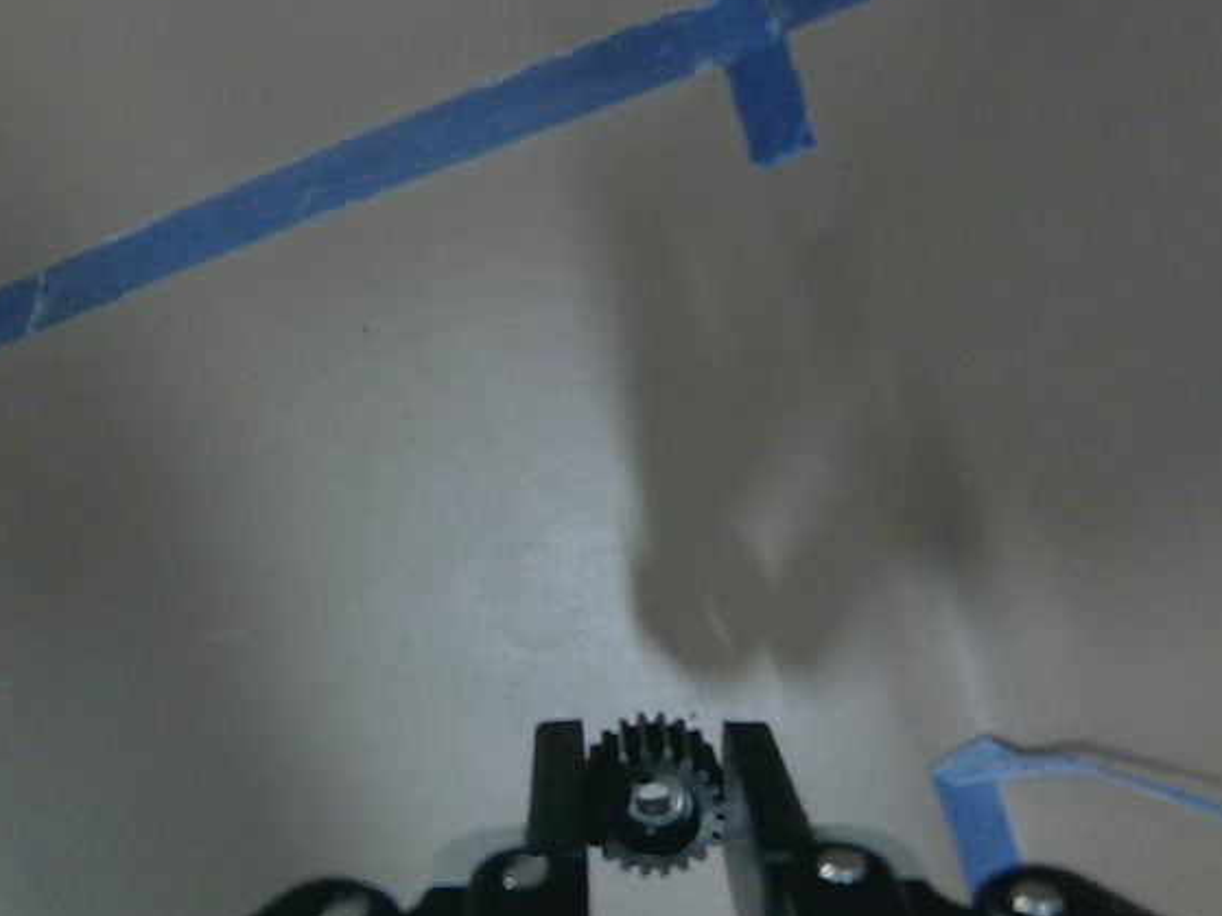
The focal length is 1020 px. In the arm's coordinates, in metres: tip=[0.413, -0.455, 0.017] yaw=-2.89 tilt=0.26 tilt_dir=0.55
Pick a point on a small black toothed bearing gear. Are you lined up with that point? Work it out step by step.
Small black toothed bearing gear: pixel (656, 779)
Spot straight below the gripper: (652, 785)
Gap right in the image ≈ 0.002 m
Gap up in the image ≈ 0.003 m
Image right, in the arm's axes = (cos(yaw), sin(yaw)) = (cos(-2.89), sin(-2.89)) = (-0.969, -0.249)
Image up, in the arm's axes = (-sin(yaw), cos(yaw)) = (0.249, -0.969)
Move = gap right · image right + gap up · image up = 0.002 · (-0.969, -0.249) + 0.003 · (0.249, -0.969) = (-0.001, -0.003) m
Target = tip + move = (0.413, -0.455) + (-0.001, -0.003) = (0.412, -0.458) m
Distance to move = √((-0.001)² + (-0.003)²) = 0.003 m
Lined up (within 0.02 m)? 0.003 < 0.02, so yes
